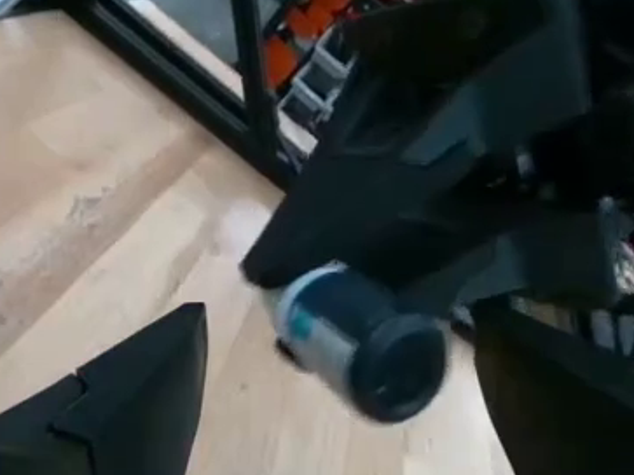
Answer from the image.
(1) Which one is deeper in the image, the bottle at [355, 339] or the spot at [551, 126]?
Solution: The spot at [551, 126] is further away.
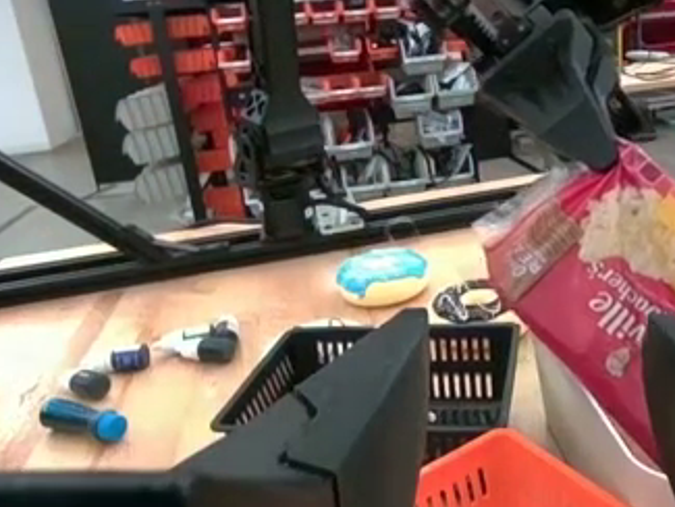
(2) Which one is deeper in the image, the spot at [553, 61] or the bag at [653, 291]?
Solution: The spot at [553, 61] is further away.
